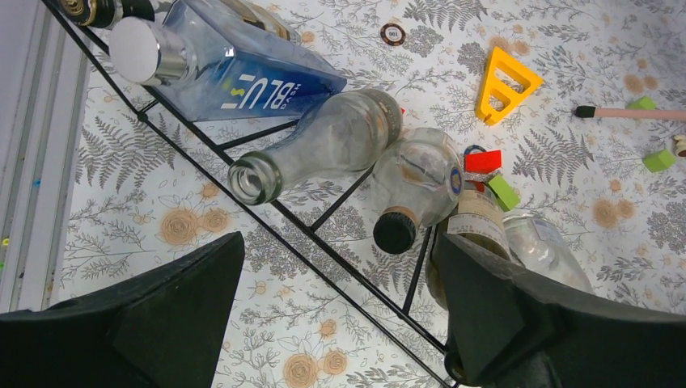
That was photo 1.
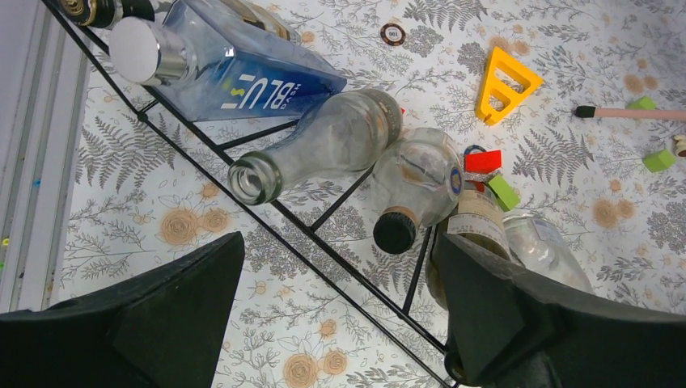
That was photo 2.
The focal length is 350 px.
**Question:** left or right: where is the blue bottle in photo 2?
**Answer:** Left.

